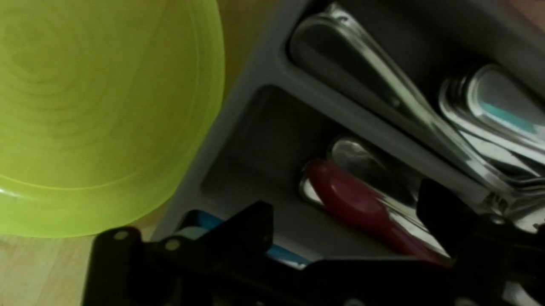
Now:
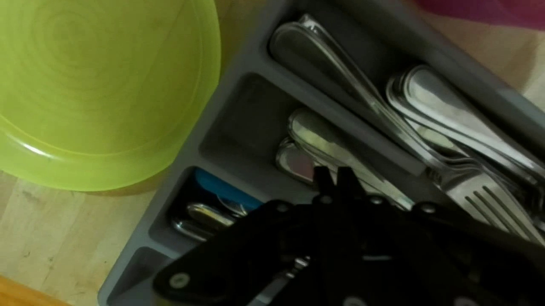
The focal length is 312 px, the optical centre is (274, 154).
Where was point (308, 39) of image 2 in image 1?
[338, 36]
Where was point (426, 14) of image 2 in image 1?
out of view
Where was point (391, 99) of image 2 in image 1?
[444, 109]
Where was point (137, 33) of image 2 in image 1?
[114, 36]
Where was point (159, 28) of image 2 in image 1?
[142, 27]
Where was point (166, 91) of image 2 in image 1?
[155, 107]
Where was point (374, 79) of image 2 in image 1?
[420, 83]
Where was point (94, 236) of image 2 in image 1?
[79, 281]
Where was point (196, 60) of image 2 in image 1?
[191, 67]
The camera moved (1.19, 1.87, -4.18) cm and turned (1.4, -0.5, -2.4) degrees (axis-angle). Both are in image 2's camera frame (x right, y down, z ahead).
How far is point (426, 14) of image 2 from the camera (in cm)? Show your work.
Match in image 1: out of view, so can't triangulate
Depth ≈ 18.6 cm
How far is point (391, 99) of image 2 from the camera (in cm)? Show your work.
Match in image 1: (444, 109)
Lens distortion: small
Corrected for the turn = (444, 109) rotated by (-1.4, 0.5, 2.4) degrees = (449, 124)
Disparity in x = 449 − 391 = 58 px
Pixels from centre = 449 − 274 = 175 px
Depth = (focal length × move right − pixels from centre × move ahead) ÷ disparity = (312 × 1.19 − 175 × (-4.18)) ÷ 58 = (371.28 − (-731.5)) ÷ 58 = 1102.78 ÷ 58 = 19.0 cm
